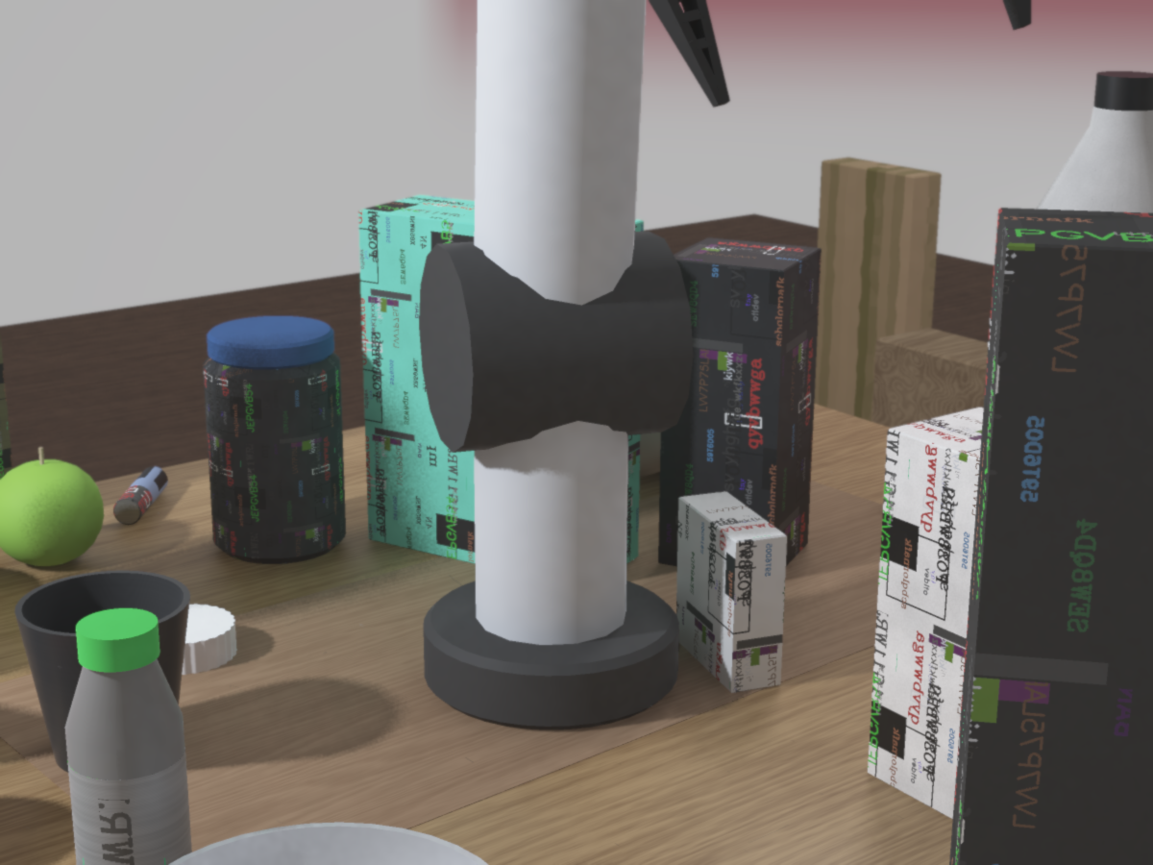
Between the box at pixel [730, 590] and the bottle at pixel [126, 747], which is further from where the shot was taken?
the box
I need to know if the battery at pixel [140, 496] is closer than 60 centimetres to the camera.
no
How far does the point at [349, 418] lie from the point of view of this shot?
459 centimetres
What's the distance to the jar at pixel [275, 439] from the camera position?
108 centimetres
